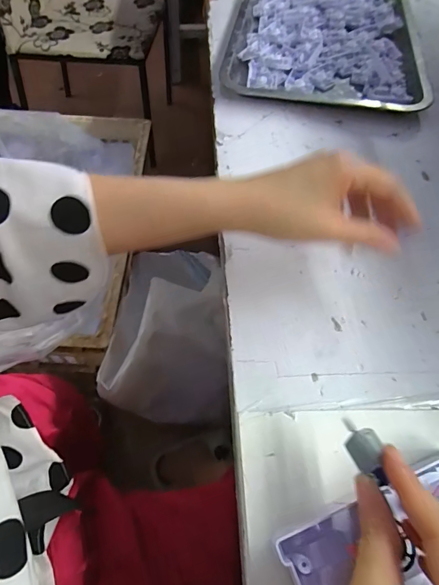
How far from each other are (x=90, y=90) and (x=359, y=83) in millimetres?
1541

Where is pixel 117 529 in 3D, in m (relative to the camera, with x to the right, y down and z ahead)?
(-0.113, 0.257, 0.432)

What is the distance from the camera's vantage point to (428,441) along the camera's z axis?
0.281 meters

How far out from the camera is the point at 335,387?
11.73 inches

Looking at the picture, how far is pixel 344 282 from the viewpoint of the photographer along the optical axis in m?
0.346

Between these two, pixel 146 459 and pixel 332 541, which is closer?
pixel 332 541

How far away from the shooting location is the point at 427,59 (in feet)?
1.782

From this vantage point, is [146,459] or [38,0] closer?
[146,459]

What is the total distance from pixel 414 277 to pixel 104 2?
1452 mm

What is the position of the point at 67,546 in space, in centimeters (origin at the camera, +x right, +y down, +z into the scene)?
(-13.7, 22.3, 34.9)

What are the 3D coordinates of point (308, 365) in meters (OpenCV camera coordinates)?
(0.067, 0.055, 0.306)

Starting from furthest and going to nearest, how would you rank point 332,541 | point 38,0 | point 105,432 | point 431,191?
1. point 38,0
2. point 105,432
3. point 431,191
4. point 332,541

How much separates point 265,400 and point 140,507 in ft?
0.884

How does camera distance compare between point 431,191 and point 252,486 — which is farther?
point 431,191

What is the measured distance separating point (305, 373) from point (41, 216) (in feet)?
0.767

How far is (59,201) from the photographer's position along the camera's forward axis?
27.3cm

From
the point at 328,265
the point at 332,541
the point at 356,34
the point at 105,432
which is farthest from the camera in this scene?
the point at 105,432

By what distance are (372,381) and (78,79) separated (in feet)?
6.001

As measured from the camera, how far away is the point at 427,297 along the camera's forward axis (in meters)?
0.343

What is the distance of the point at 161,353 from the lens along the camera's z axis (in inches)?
28.55

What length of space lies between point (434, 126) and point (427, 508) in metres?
0.440

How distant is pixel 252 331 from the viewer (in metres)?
0.316

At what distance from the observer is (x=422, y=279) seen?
351 mm
